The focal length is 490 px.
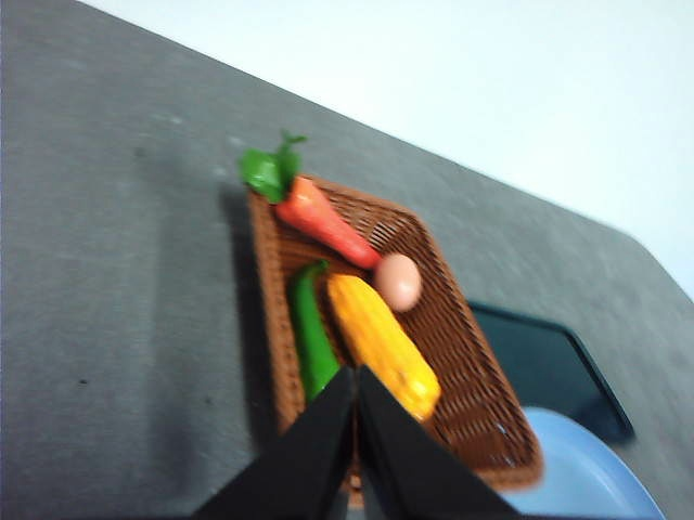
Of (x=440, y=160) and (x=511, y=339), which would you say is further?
(x=440, y=160)

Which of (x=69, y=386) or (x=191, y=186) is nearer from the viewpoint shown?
(x=69, y=386)

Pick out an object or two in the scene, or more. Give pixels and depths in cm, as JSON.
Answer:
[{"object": "small peach-pink ball", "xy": [397, 282], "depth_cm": 44.3}, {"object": "carrot", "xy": [325, 221], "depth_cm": 43.1}, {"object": "corn", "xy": [385, 347], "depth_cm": 35.8}, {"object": "green vegetable", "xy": [310, 337], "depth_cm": 34.5}]

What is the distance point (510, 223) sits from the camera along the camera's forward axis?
819 mm

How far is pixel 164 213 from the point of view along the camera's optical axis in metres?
0.425

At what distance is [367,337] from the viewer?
1.202ft

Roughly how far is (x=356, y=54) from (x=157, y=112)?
32.9 centimetres

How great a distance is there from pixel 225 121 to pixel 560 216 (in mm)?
691

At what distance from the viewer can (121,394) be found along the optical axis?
0.298 meters

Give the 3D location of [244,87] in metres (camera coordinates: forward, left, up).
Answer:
(0.686, 0.153, 0.241)

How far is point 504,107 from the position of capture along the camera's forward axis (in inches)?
33.14

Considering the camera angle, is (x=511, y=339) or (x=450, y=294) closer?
(x=450, y=294)

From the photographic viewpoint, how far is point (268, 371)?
363 millimetres

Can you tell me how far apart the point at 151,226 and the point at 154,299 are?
0.078 meters

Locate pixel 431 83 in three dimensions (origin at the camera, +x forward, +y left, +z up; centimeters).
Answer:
(78.8, -12.1, 28.3)

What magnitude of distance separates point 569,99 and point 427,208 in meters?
0.365

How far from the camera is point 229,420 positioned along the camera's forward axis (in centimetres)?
32.0

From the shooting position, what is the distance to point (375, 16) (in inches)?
27.58
